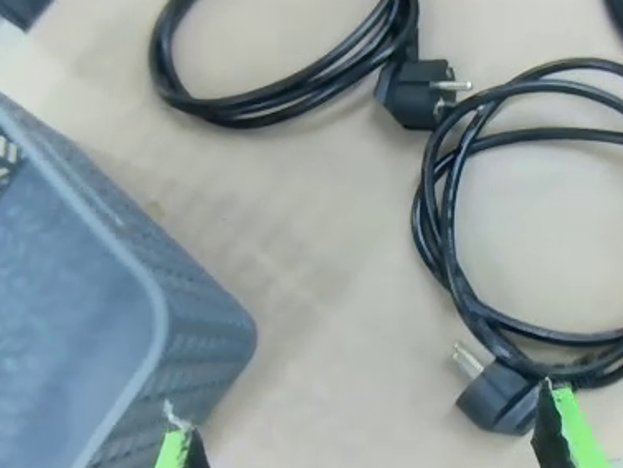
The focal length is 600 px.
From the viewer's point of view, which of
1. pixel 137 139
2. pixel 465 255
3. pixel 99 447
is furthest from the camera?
pixel 137 139

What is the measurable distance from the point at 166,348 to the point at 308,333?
0.13m

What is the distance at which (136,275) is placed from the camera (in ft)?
0.64

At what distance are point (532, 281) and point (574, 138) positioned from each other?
0.258ft

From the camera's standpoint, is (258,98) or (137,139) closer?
(258,98)

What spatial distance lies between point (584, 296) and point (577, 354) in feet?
0.10

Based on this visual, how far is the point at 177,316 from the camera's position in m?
0.20

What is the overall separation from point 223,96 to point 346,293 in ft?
0.45

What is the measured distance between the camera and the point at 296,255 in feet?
1.04

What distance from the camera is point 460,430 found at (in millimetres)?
280

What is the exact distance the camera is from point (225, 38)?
13.87 inches

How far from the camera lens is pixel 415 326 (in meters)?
0.29

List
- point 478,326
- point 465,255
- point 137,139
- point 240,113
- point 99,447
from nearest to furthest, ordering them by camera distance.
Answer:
1. point 99,447
2. point 478,326
3. point 465,255
4. point 240,113
5. point 137,139

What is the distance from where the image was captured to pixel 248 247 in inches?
12.75

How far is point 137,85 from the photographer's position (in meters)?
0.36

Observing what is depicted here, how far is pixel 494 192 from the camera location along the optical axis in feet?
0.98

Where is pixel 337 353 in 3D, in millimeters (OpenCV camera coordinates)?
(13, 61, 302)

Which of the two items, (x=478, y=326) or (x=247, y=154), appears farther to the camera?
(x=247, y=154)

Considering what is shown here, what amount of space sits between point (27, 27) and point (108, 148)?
0.14m

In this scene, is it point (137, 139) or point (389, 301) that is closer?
point (389, 301)

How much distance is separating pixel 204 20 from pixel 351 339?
0.21 m

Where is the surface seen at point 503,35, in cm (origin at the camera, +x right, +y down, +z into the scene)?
(10.4, -11.3, 31.2)

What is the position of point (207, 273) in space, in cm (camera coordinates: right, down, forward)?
(-5.6, 2.1, 31.8)
